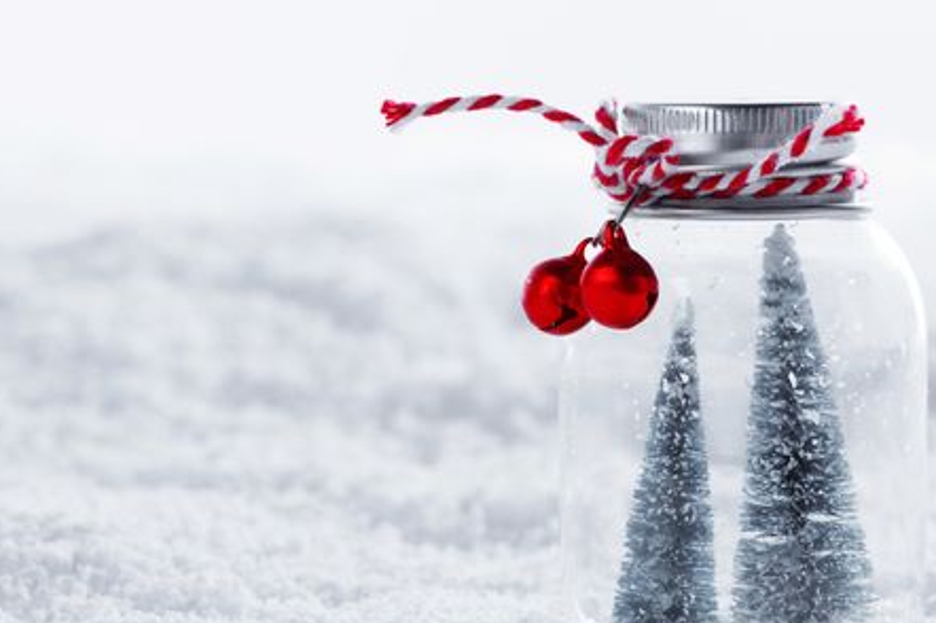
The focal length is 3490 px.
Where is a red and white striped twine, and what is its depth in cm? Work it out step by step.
Pixel: (657, 159)
Opposite edges: (382, 113), (865, 181)
Apparent size = sqrt((865 - 382)^2 + (181 - 113)^2) = 488 px
True size ≈ 12.8 cm
Distance from the camera = focal length * true size / apparent size = 3490 * 12.8 / 488 = 91.5 cm
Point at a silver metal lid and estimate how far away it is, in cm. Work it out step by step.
Pixel: (740, 145)
Opposite edges: (619, 119), (841, 166)
Apparent size = sqrt((841 - 619)^2 + (166 - 119)^2) = 227 px
True size ≈ 5.9 cm
Distance from the camera = focal length * true size / apparent size = 3490 * 5.9 / 227 = 90.7 cm
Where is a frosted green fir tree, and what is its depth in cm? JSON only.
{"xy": [797, 469], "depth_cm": 92.4}
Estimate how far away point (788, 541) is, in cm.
92.5
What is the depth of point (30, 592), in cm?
104.3
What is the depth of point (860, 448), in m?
0.943
